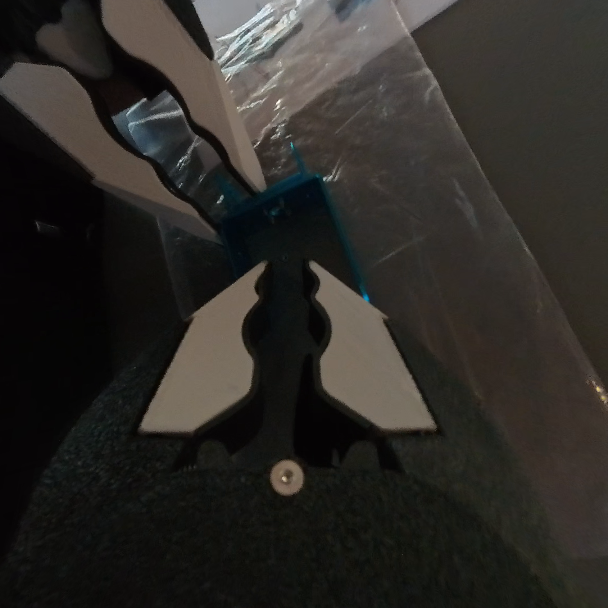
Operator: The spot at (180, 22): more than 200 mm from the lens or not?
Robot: no
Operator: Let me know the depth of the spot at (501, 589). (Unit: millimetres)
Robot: about 43 mm
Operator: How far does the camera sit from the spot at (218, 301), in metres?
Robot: about 0.102 m
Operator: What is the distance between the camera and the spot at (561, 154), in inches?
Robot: about 5.1 in
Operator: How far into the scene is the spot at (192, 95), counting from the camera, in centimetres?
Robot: about 11.6 cm
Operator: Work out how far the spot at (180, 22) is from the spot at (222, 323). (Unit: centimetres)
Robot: about 11.9 cm
